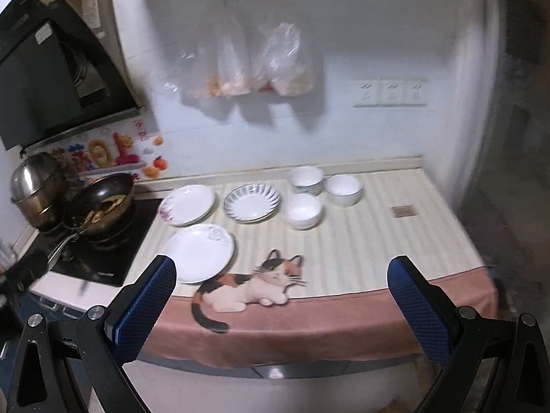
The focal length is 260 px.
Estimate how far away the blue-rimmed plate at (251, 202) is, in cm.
80.2
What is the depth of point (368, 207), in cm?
73.8
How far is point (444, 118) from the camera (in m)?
0.74
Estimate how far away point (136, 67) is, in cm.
64.8
